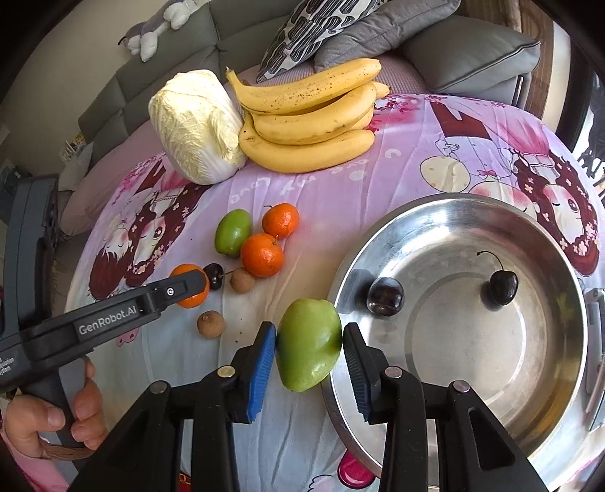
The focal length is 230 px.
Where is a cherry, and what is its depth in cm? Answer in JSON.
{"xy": [214, 275], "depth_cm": 21.9}
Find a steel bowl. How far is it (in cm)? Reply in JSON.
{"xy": [491, 359], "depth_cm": 12.8}
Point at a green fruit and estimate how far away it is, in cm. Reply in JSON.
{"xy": [308, 354], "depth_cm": 10.5}
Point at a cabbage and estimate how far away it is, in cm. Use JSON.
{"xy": [197, 125], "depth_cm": 19.9}
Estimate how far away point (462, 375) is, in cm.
13.2
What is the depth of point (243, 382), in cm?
7.4
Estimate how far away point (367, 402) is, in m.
0.069
